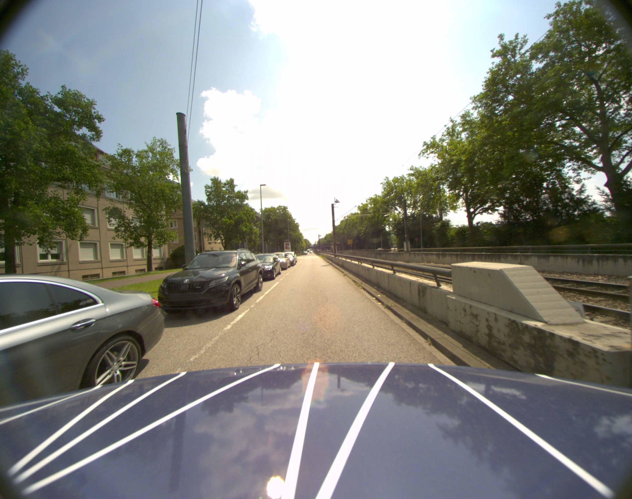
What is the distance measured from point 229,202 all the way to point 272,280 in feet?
120

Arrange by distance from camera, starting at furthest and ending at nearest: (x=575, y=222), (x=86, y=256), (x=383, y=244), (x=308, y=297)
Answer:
1. (x=383, y=244)
2. (x=86, y=256)
3. (x=575, y=222)
4. (x=308, y=297)

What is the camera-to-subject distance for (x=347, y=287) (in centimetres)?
972

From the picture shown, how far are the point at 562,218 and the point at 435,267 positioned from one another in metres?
14.3

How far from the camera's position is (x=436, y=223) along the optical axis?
39.5 metres

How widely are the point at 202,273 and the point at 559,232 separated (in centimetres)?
2872

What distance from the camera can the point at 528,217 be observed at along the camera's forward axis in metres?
23.0

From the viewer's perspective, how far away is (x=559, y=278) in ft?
32.8

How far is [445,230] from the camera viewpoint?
34743 millimetres

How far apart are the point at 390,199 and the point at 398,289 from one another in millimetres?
46432

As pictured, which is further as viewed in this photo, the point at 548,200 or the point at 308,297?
the point at 548,200

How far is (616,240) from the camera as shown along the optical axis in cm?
1584

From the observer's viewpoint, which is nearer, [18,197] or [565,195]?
[18,197]

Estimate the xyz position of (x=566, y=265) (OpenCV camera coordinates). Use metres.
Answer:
(11.10, 0.60, 9.89)

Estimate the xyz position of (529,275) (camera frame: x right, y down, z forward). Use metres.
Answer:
(11.00, 1.21, 11.48)

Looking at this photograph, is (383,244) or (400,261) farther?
(383,244)

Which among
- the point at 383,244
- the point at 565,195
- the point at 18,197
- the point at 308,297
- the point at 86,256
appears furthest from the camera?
the point at 383,244

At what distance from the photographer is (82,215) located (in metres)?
13.5

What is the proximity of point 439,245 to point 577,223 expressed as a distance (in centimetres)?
1716

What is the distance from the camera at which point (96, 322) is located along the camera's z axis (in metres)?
2.38

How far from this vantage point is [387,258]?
1269 inches

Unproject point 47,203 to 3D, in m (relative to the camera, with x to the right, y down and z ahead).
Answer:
(-16.94, -3.04, 13.93)

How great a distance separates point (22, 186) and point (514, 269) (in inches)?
1048
